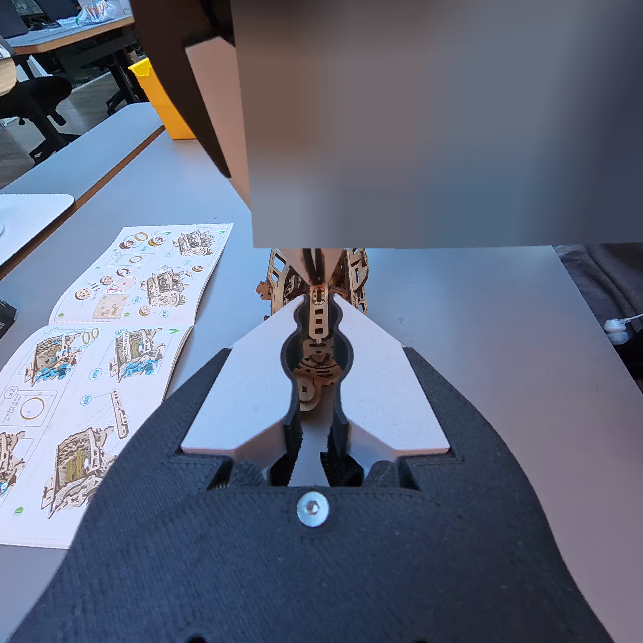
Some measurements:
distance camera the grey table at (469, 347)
The grey table at (469, 347) sits about 208 millimetres away.
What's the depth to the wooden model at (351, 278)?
Approximately 166 millimetres.
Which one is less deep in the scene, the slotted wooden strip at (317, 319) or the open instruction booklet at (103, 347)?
The slotted wooden strip, by the look of it.
